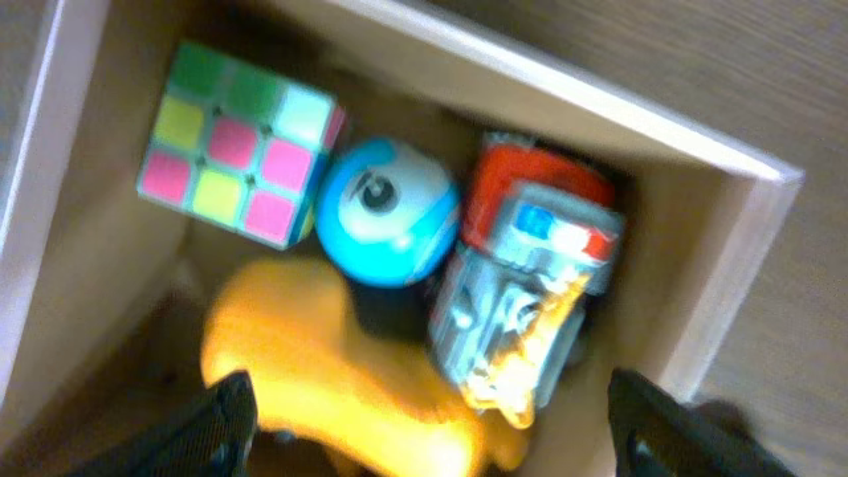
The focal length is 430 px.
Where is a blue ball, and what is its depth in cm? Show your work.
Location: (387, 213)
Edge pixels: (352, 278), (421, 152)
Span in pixels = √((421 - 352)² + (278 - 152)²) = 144 px
Actual span ≈ 5.7 cm
Depth = focal length · actual span / span in pixels = 430 · 5.7 / 144 = 17.0 cm
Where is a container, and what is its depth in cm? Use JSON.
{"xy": [570, 98], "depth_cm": 12.0}
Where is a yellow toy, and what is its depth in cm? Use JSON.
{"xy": [317, 366], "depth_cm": 15.9}
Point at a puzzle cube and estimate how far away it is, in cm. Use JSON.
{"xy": [245, 159], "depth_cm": 15.5}
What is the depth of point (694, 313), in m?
0.123
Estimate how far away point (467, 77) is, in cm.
14.0
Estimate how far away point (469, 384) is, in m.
0.154
